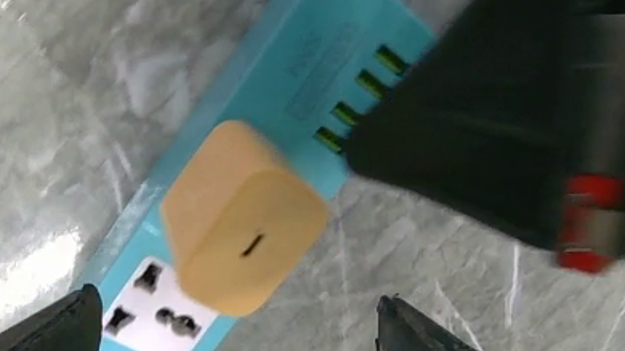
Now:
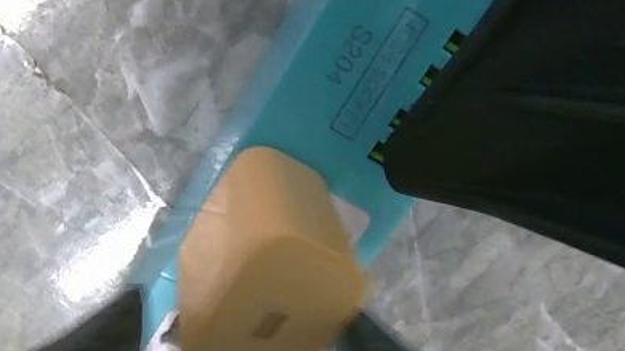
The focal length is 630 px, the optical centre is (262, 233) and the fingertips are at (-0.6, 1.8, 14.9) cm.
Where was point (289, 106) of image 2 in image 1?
[257, 91]
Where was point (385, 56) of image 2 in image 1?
[330, 59]
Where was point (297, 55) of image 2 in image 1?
[265, 51]
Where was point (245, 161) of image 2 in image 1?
[224, 129]
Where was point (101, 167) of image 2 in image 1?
[87, 140]
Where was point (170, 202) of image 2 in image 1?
[143, 175]
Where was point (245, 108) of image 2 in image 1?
[215, 96]
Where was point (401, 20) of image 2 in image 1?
[343, 33]
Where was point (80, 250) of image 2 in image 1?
[59, 214]
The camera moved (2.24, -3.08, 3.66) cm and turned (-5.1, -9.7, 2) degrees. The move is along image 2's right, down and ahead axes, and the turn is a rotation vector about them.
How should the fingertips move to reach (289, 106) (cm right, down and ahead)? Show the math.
Match in image 1: (257, 91)
Lens distortion: small
With the camera's turn undone = (257, 91) rotated by (5.1, 9.7, -2) degrees = (360, 27)
Parallax in y = 27 − 106 = -79 px
Pixels from centre = 27 − 233 = -206 px
Depth = (focal length × move down − pixels from centre × move ahead) ÷ parallax = (630 × (-3.08) − (-206) × 3.66) ÷ (-79) = (-1940.4 − (-753.96)) ÷ (-79) = -1186.44 ÷ (-79) = 15.0 cm
Right of the camera = (x − centre x) × depth ÷ focal length = (289 − 262) × 15.0 ÷ 630 = 0.6 cm
Down from the camera = (y − centre y) × depth ÷ focal length = (106 − 233) × 15.0 ÷ 630 = -3.0 cm
From the fingertips = (right, down, depth) − fingertips = (0.6, -3.0, 15.0) − (-0.6, 1.8, 14.9) = (1.2, -4.8, 0.1) cm
Between the fingers? no
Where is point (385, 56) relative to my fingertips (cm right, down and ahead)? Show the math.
Match in image 1: (330, 59)
Lens distortion: small
With the camera's turn undone = (330, 59) rotated by (5.1, 9.7, -2) degrees = (437, -15)
Parallax in y = -15 − 56 = -71 px
Pixels from centre = -15 − 233 = -248 px
Depth = (focal length × move down − pixels from centre × move ahead) ÷ parallax = (630 × (-3.08) − (-248) × 3.66) ÷ (-71) = (-1940.4 − (-907.68)) ÷ (-71) = -1032.72 ÷ (-71) = 14.5 cm
Right of the camera = (x − centre x) × depth ÷ focal length = (385 − 262) × 14.5 ÷ 630 = 2.8 cm
Down from the camera = (y − centre y) × depth ÷ focal length = (56 − 233) × 14.5 ÷ 630 = -4.1 cm
From the fingertips = (right, down, depth) − fingertips = (2.8, -4.1, 14.5) − (-0.6, 1.8, 14.9) = (3.4, -5.9, -0.4) cm
Between the fingers? no
